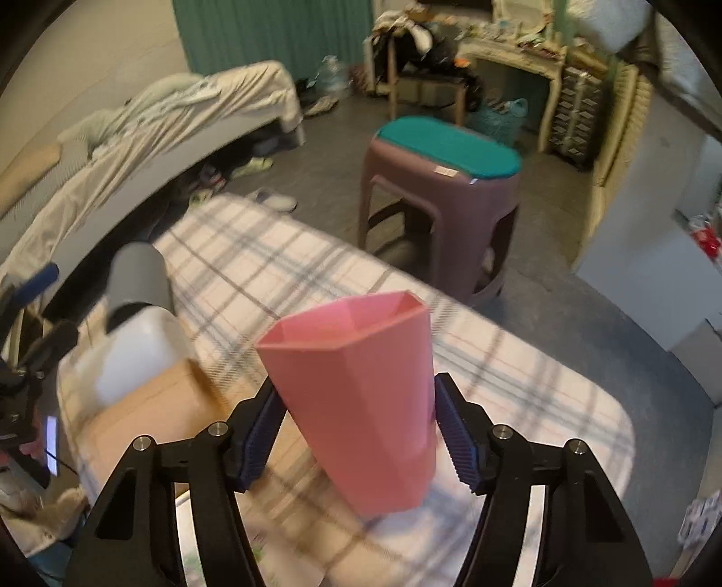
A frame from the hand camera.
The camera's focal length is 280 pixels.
depth reading for pixel <247, 401> - 0.09m
pixel <145, 249> to pixel <240, 441> dist - 0.25m
camera-nearest of pixel <452, 151> and pixel <585, 233> - pixel <452, 151>
range to pixel <240, 441> - 0.07m
more distant of pixel <523, 227> / pixel <145, 249> - pixel <523, 227>
camera-to-pixel <158, 176> distance - 0.97m
3D distance between pixel <452, 151> and pixel <247, 401> - 0.53m
pixel <585, 233> ↔ pixel <523, 227> distance - 0.33m
